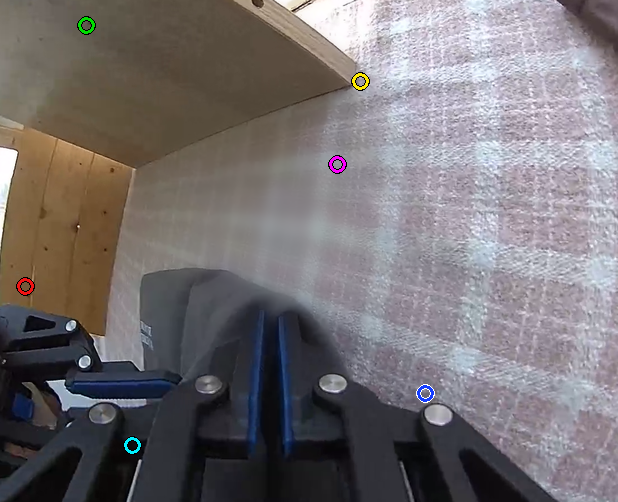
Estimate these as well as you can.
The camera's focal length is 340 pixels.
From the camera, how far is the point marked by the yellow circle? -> 174 mm.
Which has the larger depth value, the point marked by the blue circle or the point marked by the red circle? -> The point marked by the red circle.
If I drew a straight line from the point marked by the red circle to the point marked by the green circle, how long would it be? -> 643 mm.
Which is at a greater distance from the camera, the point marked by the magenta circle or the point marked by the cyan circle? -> The point marked by the magenta circle.
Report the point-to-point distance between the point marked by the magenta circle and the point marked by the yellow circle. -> 50 mm.
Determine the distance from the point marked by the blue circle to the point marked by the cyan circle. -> 108 mm.
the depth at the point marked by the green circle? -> 142 mm.
